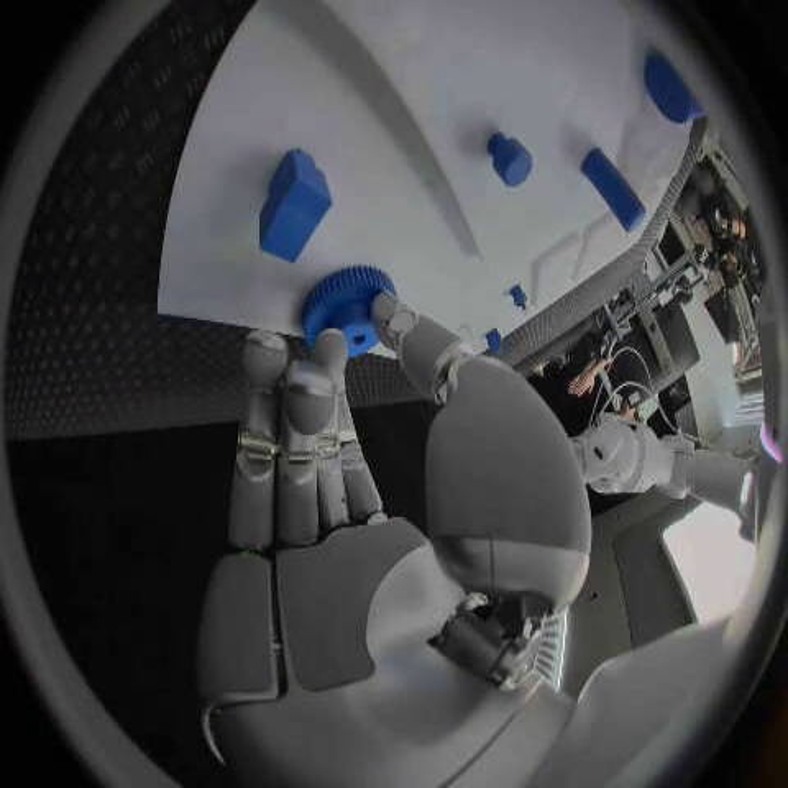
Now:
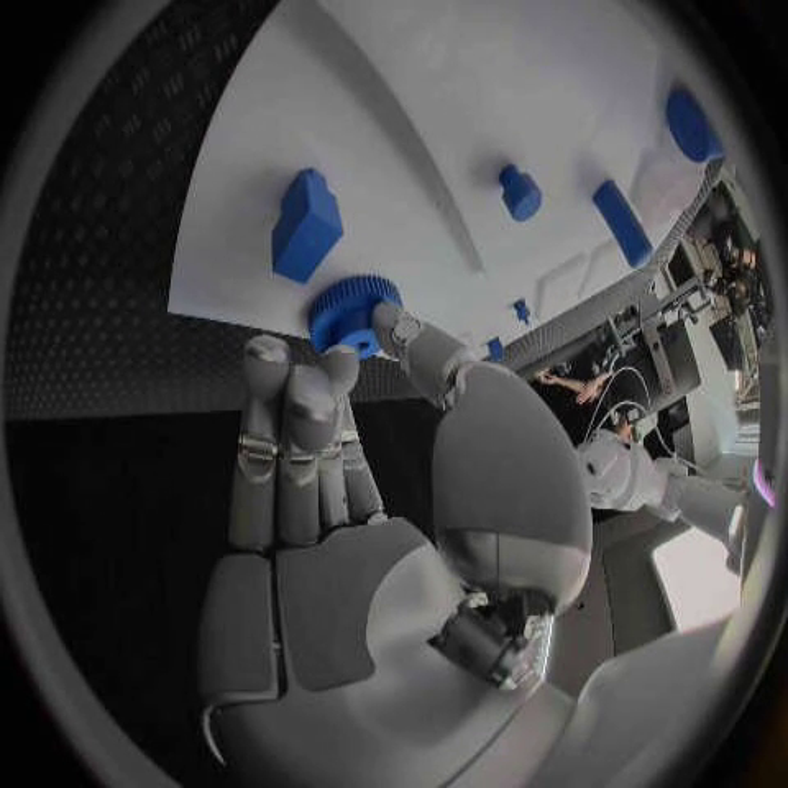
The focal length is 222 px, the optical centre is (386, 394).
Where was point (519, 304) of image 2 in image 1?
[516, 290]
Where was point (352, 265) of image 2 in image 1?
[343, 255]
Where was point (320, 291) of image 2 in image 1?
[312, 286]
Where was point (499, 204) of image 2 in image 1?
[490, 173]
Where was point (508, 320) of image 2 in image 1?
[505, 309]
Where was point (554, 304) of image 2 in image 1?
[549, 289]
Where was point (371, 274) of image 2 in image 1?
[363, 265]
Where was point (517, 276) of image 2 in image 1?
[512, 259]
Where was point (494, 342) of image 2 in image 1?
[493, 333]
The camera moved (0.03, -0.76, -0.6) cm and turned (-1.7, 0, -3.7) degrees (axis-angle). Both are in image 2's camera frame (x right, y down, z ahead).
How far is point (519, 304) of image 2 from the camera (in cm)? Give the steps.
Same point in image 1: (516, 290)
Lens distortion: too large to triangulate
Depth by eye ≈ 19.4 cm
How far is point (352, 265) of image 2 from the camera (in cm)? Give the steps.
Same point in image 1: (343, 255)
Lens distortion: too large to triangulate
Depth by eye ≈ 10.4 cm
